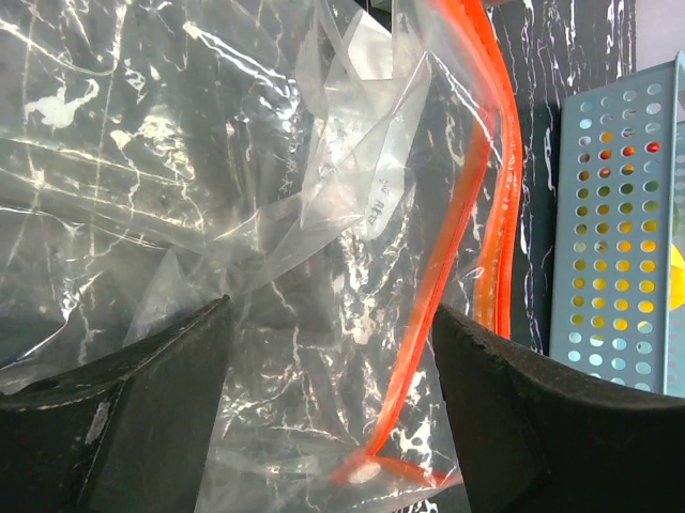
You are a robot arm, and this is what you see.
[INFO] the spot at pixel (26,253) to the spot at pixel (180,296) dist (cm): 4.7
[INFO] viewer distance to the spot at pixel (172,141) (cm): 14.4
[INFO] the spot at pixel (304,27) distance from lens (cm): 18.1
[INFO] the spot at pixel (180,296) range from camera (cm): 14.7
